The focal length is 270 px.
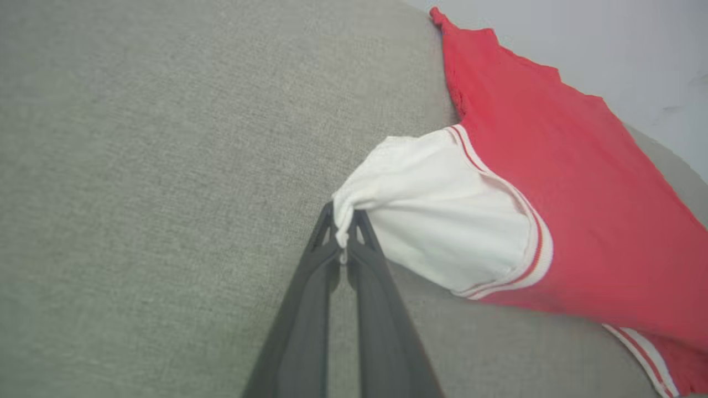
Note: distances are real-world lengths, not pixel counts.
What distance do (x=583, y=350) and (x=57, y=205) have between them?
1.130 ft

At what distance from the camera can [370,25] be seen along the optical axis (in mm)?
294

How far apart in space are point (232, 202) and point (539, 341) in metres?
0.22

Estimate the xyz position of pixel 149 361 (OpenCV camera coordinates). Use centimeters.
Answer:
(-9.1, 7.7, 11.5)

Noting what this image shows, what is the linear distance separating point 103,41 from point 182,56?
2.14 inches

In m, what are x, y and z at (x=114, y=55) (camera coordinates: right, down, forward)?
(-0.164, -0.093, 0.176)

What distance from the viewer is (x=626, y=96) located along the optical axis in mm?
631

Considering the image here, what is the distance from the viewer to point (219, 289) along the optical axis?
13.5 cm

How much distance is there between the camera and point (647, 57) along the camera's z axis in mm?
556

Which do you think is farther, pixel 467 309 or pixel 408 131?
pixel 408 131

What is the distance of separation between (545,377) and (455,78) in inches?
10.55

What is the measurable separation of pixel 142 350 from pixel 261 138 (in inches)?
5.03

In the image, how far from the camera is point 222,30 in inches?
8.52

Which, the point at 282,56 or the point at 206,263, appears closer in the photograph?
the point at 206,263

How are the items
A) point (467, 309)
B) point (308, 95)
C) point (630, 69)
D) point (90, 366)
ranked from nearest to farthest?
point (90, 366) < point (467, 309) < point (308, 95) < point (630, 69)

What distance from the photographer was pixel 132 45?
184 millimetres

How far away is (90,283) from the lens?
0.392 feet

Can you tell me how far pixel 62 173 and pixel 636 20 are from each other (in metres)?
0.89

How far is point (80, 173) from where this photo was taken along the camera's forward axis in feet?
0.45

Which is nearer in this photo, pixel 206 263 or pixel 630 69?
pixel 206 263

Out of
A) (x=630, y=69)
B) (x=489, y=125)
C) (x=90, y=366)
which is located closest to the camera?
(x=90, y=366)

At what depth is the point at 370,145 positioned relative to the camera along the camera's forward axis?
20.3cm

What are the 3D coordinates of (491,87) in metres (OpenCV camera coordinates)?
(0.151, -0.113, 0.293)
